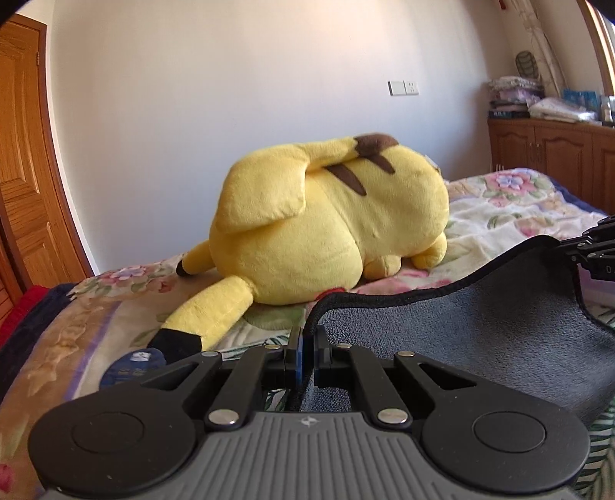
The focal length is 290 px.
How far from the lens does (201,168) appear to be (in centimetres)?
123.1

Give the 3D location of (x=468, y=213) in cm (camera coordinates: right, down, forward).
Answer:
(36.0, -12.1, 57.7)

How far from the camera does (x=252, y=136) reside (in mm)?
1214

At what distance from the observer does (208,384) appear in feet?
0.256

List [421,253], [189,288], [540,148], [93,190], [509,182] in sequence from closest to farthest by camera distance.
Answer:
1. [421,253]
2. [189,288]
3. [509,182]
4. [540,148]
5. [93,190]

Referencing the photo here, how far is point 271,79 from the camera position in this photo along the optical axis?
1115 mm

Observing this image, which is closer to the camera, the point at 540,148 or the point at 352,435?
the point at 352,435

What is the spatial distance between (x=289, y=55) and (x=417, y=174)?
1.129 meters

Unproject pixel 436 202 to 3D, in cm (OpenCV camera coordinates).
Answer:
(18.8, -9.5, 39.3)

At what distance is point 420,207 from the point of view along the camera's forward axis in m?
0.387

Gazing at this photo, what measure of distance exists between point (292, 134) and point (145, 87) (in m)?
0.789

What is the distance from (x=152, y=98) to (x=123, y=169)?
1.254 ft

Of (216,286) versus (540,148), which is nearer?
(216,286)

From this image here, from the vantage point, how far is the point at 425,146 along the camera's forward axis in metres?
1.348

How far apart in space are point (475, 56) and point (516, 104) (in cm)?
40.2

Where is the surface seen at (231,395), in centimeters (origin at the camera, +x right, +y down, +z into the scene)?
(-2.1, 3.4, 6.7)

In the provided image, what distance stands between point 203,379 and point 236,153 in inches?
52.08

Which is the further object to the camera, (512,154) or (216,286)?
(512,154)

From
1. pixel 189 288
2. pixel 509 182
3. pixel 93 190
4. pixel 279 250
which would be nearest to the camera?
pixel 279 250

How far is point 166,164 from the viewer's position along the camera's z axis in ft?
3.890

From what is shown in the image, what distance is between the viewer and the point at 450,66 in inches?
46.05

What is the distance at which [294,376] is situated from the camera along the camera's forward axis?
0.096 meters

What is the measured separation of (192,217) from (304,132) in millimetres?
681
